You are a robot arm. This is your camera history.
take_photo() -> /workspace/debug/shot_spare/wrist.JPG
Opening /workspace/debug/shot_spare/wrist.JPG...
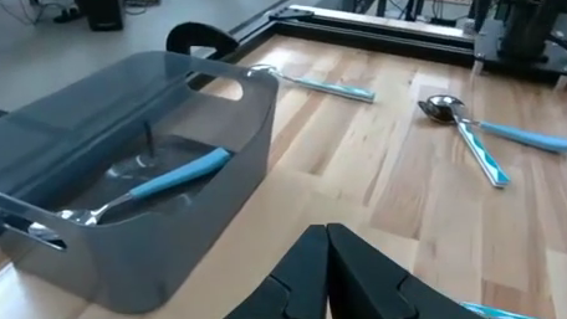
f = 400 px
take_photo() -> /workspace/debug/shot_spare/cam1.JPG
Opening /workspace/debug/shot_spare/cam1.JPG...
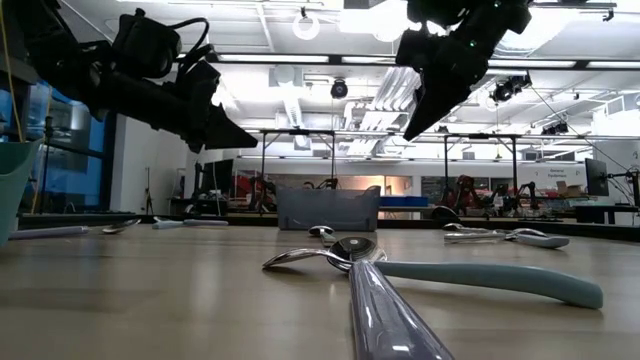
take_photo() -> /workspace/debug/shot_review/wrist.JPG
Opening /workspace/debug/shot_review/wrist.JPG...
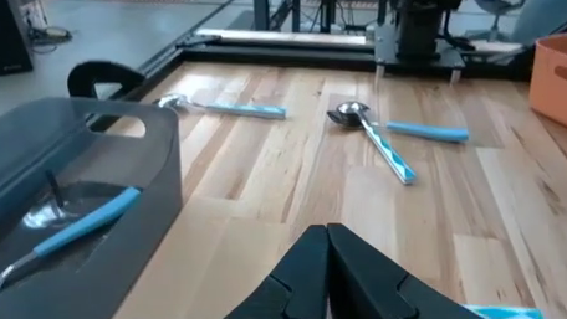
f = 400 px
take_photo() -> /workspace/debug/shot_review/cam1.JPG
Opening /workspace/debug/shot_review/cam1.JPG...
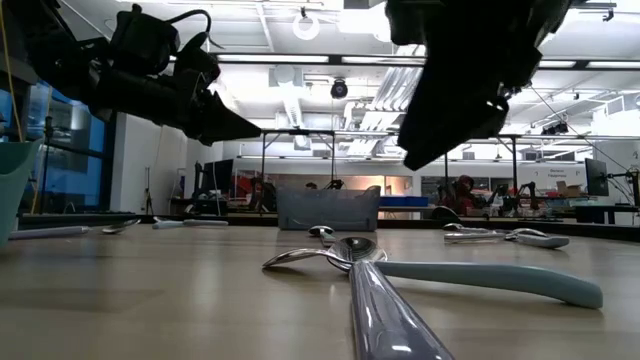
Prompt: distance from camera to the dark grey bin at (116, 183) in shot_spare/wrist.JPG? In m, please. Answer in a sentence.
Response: It's 0.332 m away.

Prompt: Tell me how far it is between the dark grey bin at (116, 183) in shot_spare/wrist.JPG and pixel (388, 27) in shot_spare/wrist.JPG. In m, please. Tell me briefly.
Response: Approximately 0.512 m.

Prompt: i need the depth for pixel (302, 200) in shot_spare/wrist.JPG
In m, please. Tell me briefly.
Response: 0.325 m or so.

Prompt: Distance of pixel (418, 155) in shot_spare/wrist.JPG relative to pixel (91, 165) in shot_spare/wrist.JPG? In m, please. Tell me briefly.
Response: Looks like 0.295 m.

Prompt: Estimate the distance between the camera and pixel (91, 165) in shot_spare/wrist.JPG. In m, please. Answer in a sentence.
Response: Its depth is about 0.342 m.

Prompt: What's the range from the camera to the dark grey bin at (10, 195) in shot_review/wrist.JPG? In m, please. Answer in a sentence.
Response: I'd say 0.337 m.

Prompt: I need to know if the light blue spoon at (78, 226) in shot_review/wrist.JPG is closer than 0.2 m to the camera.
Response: No

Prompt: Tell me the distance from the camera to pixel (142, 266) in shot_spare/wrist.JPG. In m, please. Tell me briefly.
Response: Maybe 0.211 m.

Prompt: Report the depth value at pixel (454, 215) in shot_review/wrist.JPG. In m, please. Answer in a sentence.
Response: I'd estimate 0.330 m.

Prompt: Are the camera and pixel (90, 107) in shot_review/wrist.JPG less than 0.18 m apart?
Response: No

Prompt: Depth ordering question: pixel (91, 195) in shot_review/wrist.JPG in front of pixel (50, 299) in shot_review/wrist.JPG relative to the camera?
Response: No

